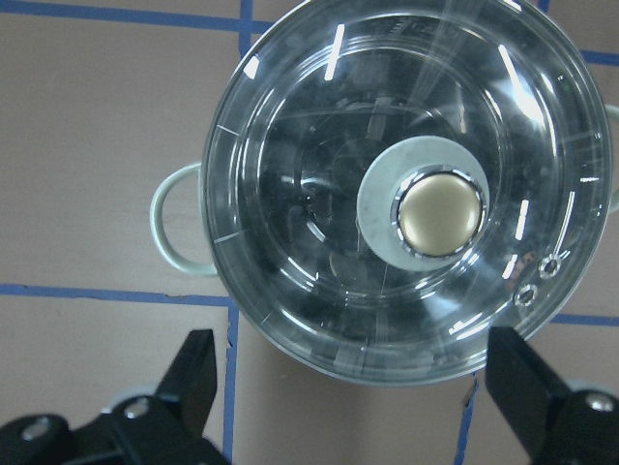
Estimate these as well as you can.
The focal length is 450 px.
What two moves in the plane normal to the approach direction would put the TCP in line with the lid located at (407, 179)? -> Right 2.8cm, then up 5.1cm.
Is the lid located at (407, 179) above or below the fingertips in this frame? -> Above.
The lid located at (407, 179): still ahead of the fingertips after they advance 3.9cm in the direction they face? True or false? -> True.
